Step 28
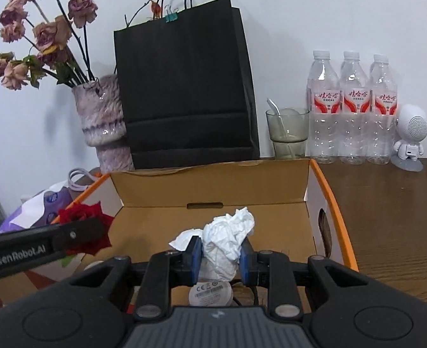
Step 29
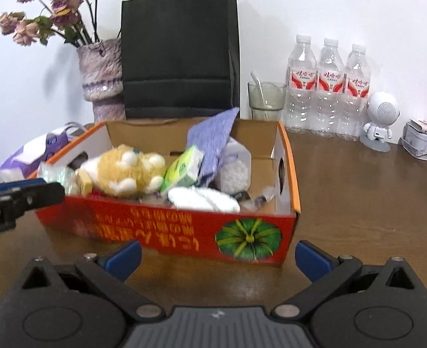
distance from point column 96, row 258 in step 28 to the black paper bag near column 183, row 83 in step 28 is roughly 313 mm
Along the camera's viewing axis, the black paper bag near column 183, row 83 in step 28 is 392 mm out.
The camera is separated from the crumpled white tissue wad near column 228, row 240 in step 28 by 131 mm.
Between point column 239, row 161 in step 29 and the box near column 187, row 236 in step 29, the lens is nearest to the box near column 187, row 236 in step 29.
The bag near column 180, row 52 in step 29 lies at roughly 425 mm from the camera.
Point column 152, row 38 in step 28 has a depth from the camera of 374 mm.
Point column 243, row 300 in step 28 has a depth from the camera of 202 mm.
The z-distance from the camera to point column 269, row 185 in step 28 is 328 mm.
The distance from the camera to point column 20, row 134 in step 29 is 847 mm.
